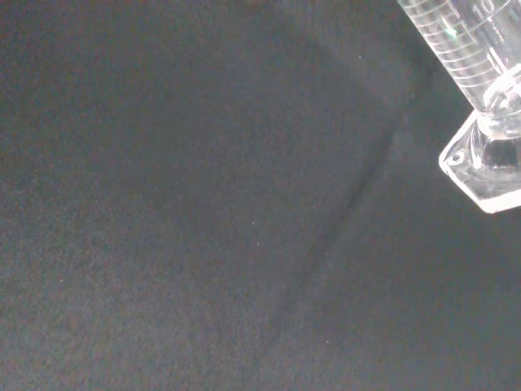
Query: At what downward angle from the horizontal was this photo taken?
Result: 65°
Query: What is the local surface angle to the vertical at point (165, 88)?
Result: 90°
